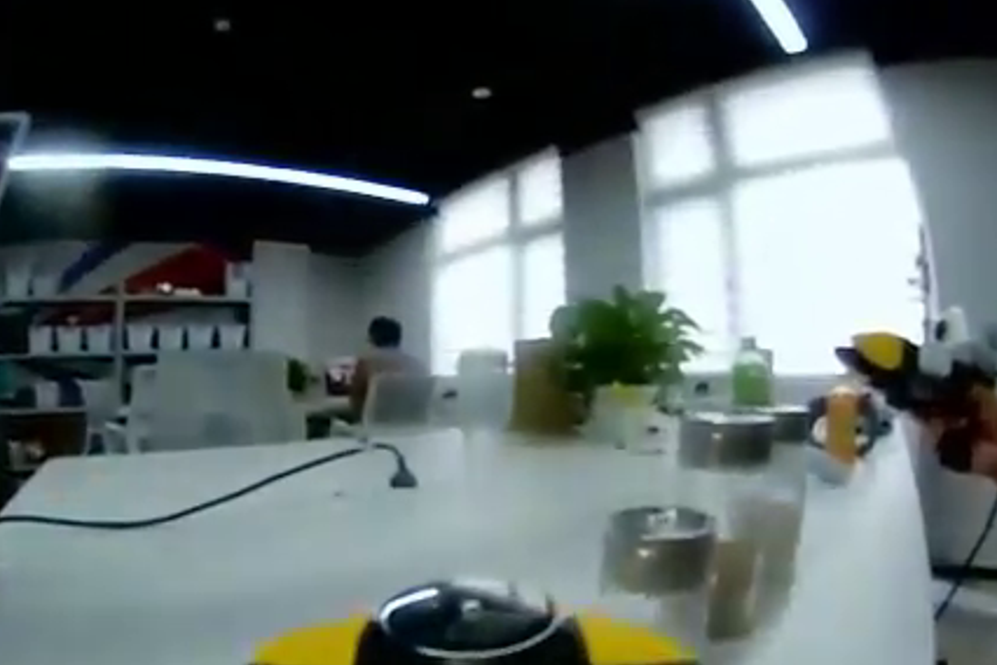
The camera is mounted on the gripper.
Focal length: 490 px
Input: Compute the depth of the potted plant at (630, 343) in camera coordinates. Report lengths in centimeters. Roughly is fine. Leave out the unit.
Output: 105
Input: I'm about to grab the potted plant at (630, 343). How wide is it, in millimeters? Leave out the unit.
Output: 293
